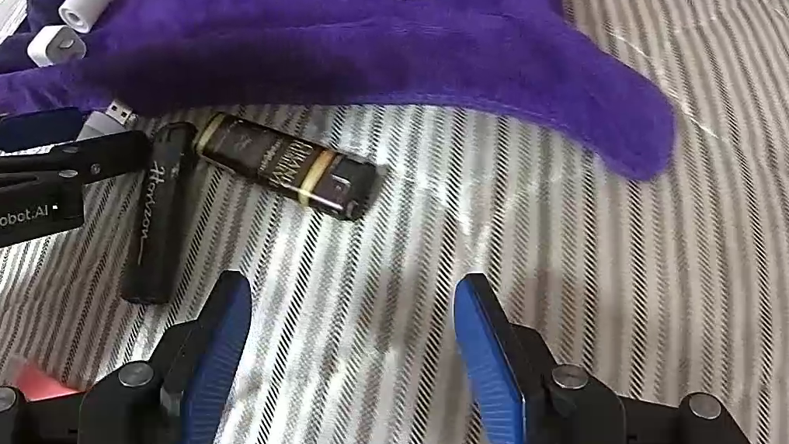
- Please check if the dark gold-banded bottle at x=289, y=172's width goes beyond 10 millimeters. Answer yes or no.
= yes
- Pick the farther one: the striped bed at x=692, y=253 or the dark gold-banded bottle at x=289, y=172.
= dark gold-banded bottle
